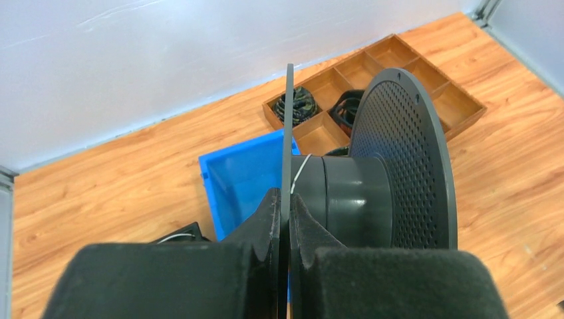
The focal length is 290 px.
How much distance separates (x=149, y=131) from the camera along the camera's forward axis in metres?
0.619

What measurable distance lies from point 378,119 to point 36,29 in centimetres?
50.7

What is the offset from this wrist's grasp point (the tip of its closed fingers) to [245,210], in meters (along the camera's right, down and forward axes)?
(-0.075, 0.068, 0.370)

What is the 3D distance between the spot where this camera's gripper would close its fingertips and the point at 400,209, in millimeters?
62

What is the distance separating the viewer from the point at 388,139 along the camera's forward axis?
0.173m

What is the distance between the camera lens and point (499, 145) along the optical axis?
553 mm

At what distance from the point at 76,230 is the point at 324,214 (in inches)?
21.79

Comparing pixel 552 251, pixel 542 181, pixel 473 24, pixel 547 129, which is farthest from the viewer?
pixel 473 24

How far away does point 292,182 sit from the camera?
0.556 feet

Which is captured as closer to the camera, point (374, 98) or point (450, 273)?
point (450, 273)

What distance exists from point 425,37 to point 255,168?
21.29 inches

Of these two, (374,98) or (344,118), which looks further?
(344,118)

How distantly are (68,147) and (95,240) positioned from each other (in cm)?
22.8

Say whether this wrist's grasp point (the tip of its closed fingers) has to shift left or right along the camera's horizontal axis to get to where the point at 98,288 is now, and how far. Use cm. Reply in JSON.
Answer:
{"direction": "left", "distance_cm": 2.0}

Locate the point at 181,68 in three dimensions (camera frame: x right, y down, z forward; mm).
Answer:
(-206, -184, 559)

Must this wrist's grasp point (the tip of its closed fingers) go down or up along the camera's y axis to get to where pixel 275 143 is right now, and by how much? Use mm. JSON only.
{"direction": "up", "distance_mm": 49}

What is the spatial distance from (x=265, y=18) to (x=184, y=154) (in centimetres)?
30.9

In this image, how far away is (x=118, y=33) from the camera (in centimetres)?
46.1

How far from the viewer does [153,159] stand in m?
0.586

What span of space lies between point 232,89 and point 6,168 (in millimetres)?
493

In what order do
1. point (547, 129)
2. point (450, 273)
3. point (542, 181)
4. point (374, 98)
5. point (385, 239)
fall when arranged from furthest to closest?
1. point (547, 129)
2. point (542, 181)
3. point (374, 98)
4. point (385, 239)
5. point (450, 273)

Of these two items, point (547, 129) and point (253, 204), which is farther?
point (547, 129)

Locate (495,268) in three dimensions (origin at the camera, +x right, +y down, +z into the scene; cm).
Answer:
(33.2, 17.0, 45.3)

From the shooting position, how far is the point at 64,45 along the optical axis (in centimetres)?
44.4

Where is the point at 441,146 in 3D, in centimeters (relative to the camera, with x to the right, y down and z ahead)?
(6.5, -0.7, 11.9)

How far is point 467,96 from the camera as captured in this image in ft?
1.829

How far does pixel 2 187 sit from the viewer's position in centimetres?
57.9
